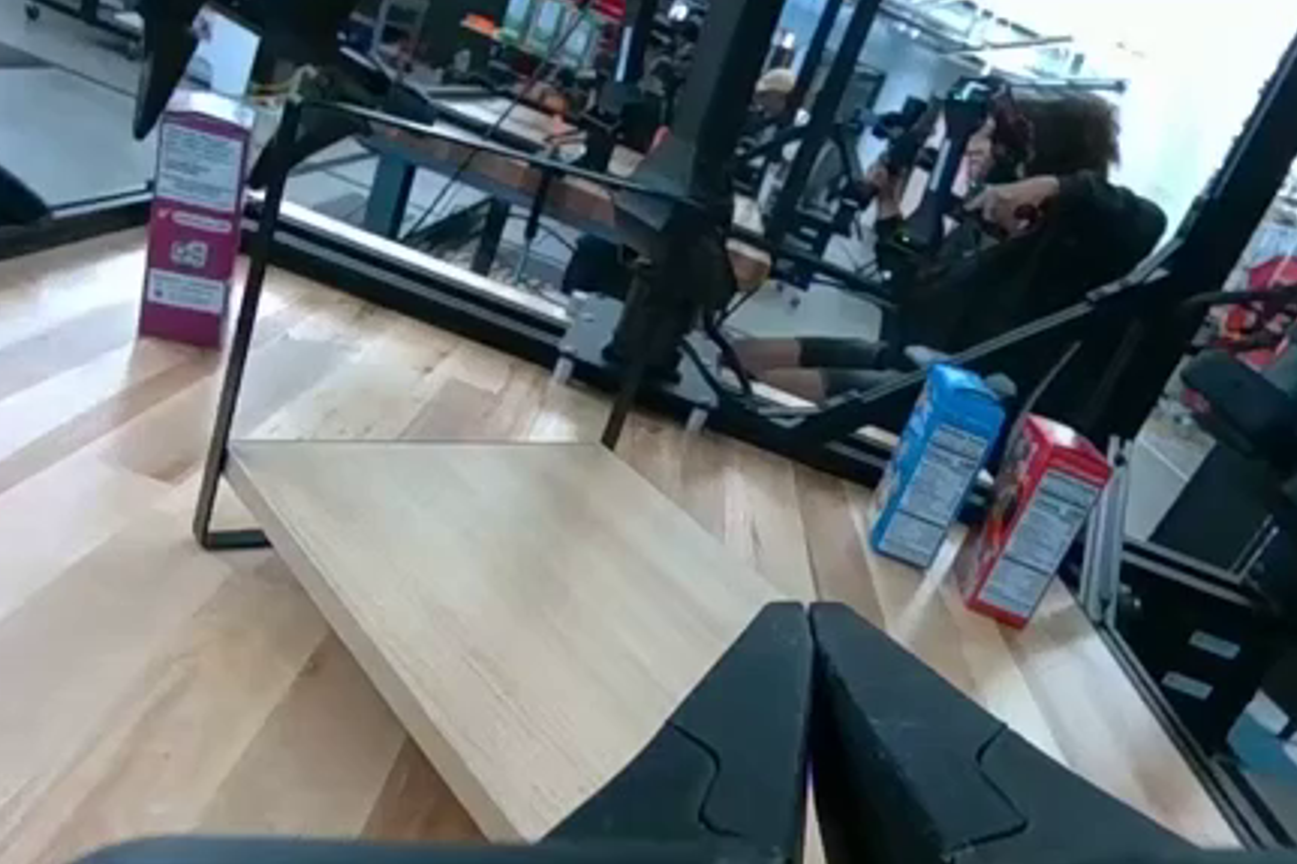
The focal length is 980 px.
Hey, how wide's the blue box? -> 2.1in
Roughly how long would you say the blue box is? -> 5.3in
